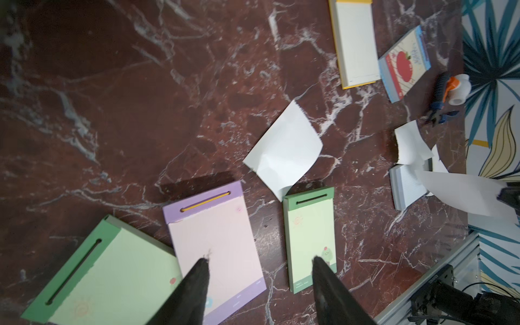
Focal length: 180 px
- Suppose the picture is rotated 180 degrees. Which side of the gripper would the pale pink paper page then be on, left or right?
- right
- In the camera image, the green binding strip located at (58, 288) is absent from which side of the pale pink paper page: right or left?
- right
- Which side of the image is free of the green binding strip, left or right?
- right
